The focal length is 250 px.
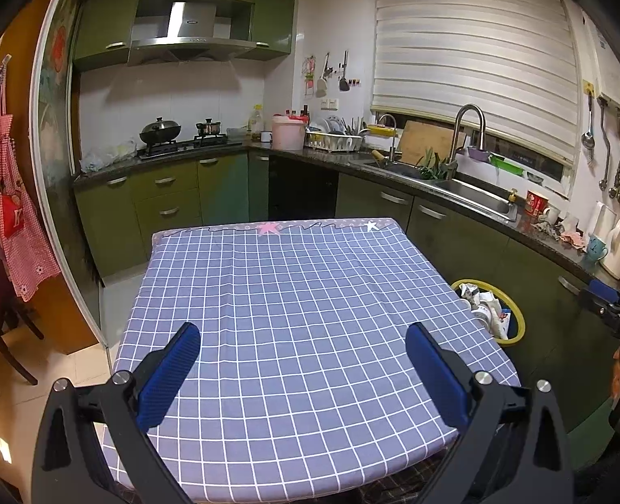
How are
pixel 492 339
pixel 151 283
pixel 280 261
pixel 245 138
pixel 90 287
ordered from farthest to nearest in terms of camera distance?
1. pixel 245 138
2. pixel 90 287
3. pixel 280 261
4. pixel 151 283
5. pixel 492 339

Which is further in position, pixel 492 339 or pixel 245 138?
pixel 245 138

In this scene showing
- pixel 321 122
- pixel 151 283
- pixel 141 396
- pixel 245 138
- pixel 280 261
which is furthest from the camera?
pixel 245 138

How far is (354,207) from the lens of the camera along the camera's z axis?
3.774 ft

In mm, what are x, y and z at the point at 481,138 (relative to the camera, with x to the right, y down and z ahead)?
(758, -501, 825)

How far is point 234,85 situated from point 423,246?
2100mm

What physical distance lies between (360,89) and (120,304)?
217.7 centimetres

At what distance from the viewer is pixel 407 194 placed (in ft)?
3.005

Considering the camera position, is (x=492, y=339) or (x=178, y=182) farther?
(x=178, y=182)

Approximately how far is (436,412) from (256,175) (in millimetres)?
1739

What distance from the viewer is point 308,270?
0.486 m

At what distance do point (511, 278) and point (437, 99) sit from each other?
44.69 inches

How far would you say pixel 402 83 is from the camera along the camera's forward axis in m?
1.284

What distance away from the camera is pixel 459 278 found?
0.840 meters

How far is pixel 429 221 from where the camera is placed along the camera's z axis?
880 millimetres

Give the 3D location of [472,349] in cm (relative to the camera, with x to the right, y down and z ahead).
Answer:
(26.4, 15.5, 31.8)

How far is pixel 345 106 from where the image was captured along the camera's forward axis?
63.34 inches

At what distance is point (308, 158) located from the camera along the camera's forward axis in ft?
4.145

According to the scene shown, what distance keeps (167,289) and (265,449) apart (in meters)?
0.323

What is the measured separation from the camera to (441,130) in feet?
3.888

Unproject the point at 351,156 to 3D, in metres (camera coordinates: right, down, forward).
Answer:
(0.249, -0.564, 1.379)

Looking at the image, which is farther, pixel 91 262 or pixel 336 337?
pixel 91 262

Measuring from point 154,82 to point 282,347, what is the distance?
85.80 inches
